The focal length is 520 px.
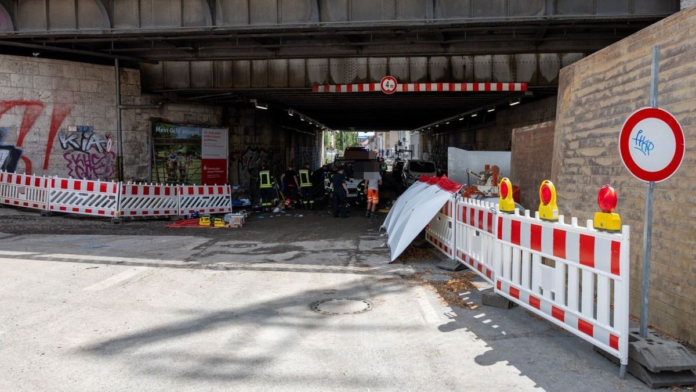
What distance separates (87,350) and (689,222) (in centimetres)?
582

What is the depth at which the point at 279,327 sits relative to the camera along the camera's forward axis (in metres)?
5.71

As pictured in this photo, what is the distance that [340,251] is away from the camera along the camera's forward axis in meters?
10.6

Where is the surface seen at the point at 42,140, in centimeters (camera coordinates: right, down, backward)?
(-982, -179, -1670)

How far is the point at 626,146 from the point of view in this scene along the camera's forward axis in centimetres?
444

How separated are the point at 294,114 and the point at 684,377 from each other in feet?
86.3

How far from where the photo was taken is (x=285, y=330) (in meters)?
5.59

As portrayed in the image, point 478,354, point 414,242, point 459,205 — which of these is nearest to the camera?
point 478,354

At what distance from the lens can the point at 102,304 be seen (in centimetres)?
648

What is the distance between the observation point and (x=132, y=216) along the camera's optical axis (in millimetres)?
15398

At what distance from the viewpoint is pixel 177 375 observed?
4383 millimetres

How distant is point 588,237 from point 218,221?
38.6ft

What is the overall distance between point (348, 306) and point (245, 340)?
166cm

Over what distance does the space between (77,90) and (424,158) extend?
133 feet

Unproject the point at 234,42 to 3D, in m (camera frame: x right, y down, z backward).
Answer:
(-3.72, -5.00, -16.95)

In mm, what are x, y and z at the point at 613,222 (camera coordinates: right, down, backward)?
(2193, 220, -4285)

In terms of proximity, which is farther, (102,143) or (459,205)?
(102,143)

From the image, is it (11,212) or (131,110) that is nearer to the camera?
(11,212)

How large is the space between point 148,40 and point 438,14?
9.00 metres

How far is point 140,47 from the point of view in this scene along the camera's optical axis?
17.5 meters

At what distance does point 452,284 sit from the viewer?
24.8ft

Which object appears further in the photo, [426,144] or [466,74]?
[426,144]

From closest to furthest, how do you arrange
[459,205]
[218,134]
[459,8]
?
[459,205], [459,8], [218,134]
